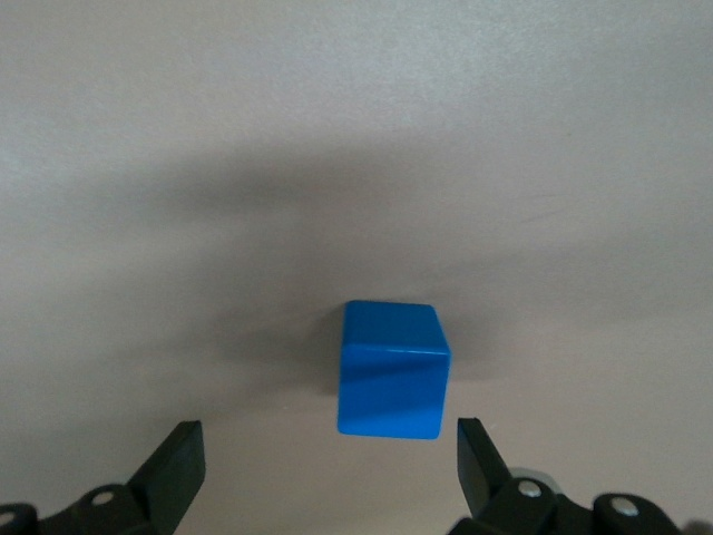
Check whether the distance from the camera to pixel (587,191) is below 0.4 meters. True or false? True.
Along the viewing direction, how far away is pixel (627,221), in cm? 21.9 centimeters.
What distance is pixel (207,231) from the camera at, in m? 0.223 meters.
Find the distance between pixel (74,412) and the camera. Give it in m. 0.261 meters.
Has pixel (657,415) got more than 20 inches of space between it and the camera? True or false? False.
